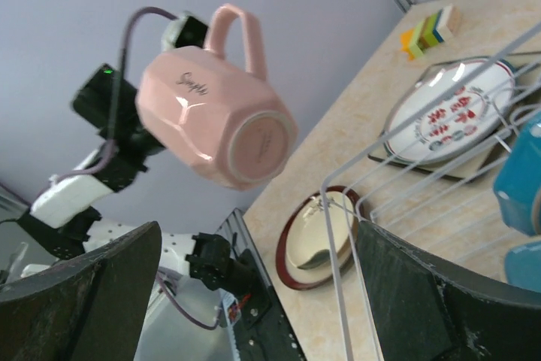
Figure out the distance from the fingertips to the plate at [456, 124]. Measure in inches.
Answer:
17.4 inches away.
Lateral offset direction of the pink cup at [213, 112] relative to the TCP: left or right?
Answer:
Left.
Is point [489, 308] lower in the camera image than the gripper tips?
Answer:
Yes.
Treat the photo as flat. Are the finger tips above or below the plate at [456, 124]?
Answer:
The finger tips appear below the plate at [456, 124] in the photo.
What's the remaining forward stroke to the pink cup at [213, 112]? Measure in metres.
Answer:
0.070 metres ahead.
